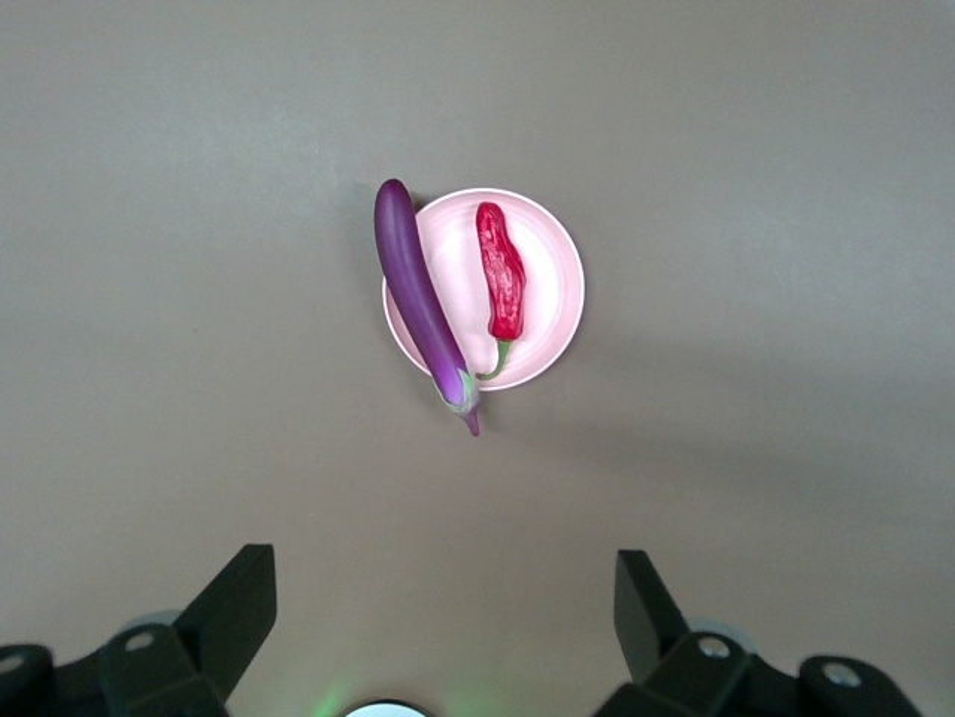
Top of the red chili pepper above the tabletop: 4 centimetres
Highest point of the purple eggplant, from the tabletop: 7 centimetres
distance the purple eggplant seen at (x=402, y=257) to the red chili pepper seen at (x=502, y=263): 10 centimetres
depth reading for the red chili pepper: 56 centimetres
